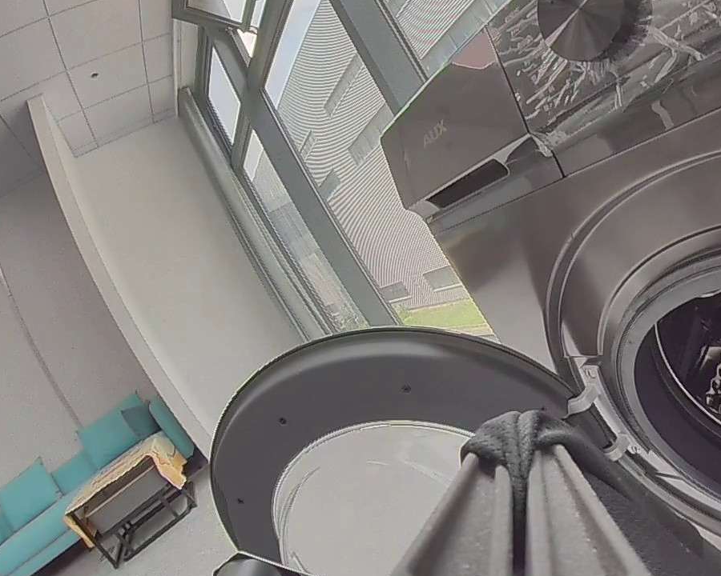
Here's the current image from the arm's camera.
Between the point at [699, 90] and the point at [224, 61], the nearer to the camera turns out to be the point at [699, 90].
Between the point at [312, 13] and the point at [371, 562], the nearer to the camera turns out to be the point at [371, 562].
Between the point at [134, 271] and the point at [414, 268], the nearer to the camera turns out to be the point at [414, 268].
